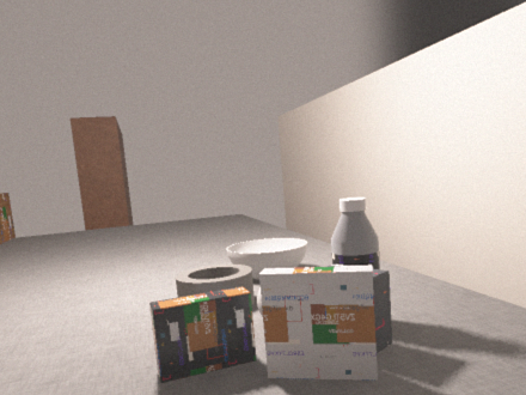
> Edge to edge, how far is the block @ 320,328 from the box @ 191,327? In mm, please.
24
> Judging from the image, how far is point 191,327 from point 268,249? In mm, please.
458
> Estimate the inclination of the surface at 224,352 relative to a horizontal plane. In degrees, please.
90
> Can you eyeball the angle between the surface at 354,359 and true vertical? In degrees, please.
0
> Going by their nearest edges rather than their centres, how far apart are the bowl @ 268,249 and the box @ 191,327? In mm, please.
265
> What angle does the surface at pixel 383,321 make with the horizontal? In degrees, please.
90
